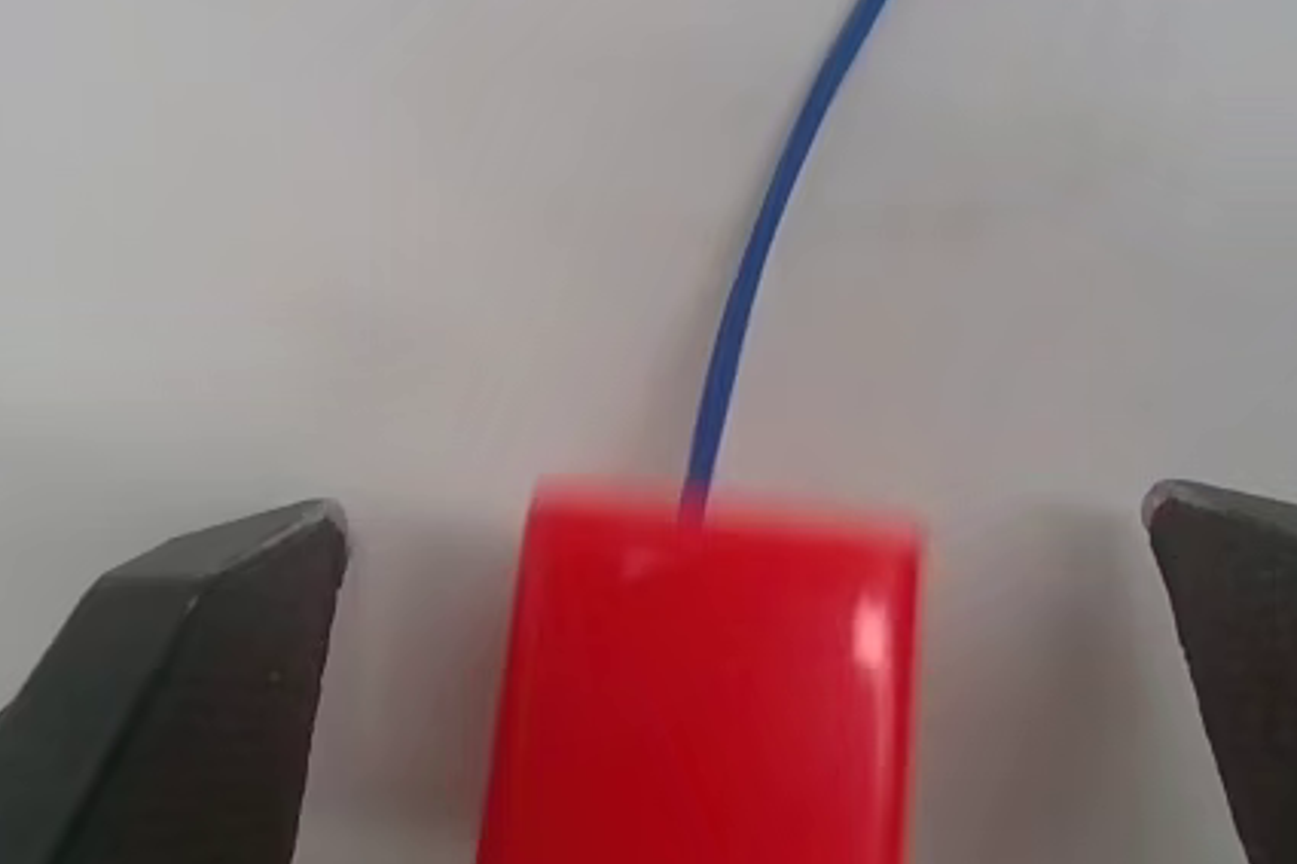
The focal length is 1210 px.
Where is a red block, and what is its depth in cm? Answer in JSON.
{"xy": [706, 712], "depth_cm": 8.5}
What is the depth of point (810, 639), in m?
0.087
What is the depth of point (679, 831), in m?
0.085
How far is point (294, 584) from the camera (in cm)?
9.3
